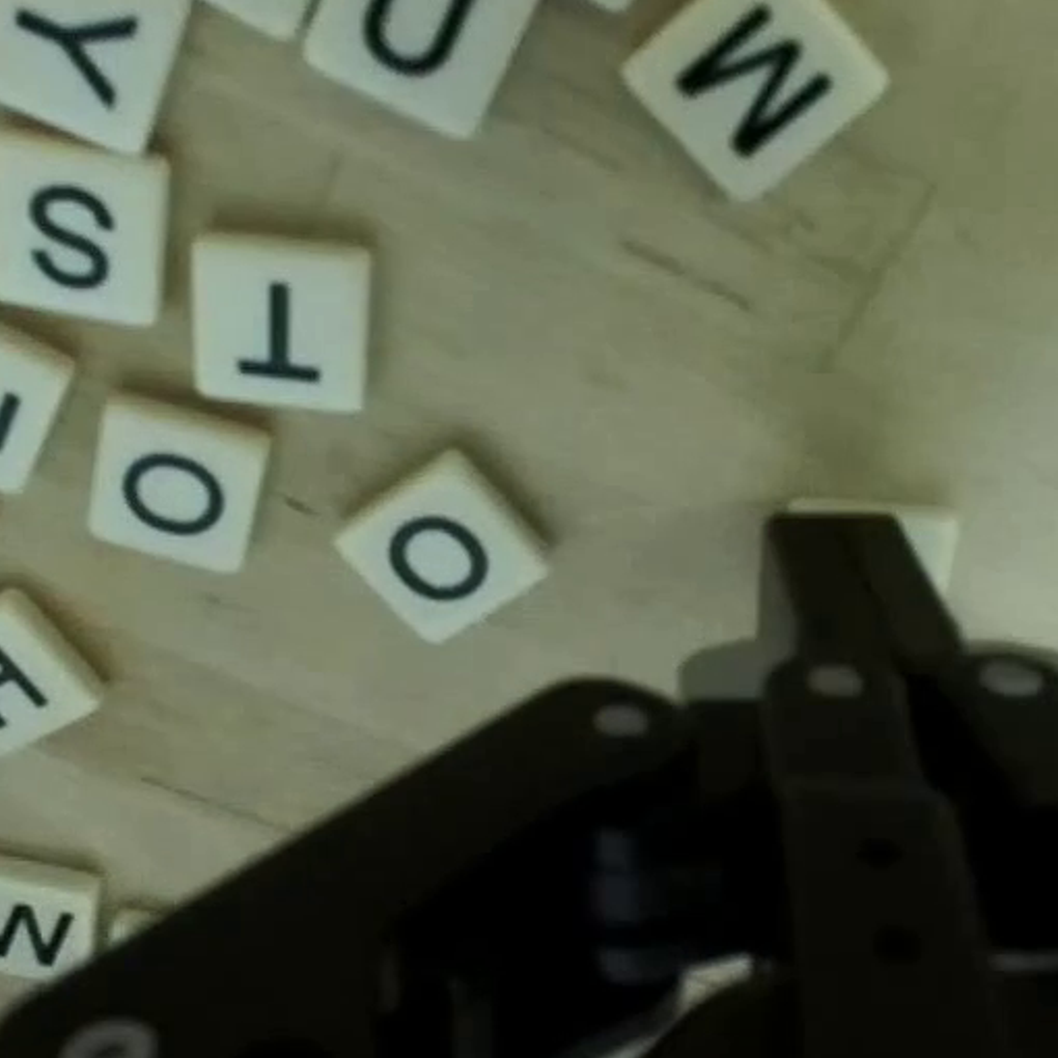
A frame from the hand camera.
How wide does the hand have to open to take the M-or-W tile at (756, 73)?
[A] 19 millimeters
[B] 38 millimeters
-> [A] 19 millimeters
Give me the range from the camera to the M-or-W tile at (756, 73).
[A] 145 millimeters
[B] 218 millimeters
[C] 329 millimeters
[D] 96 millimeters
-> [A] 145 millimeters
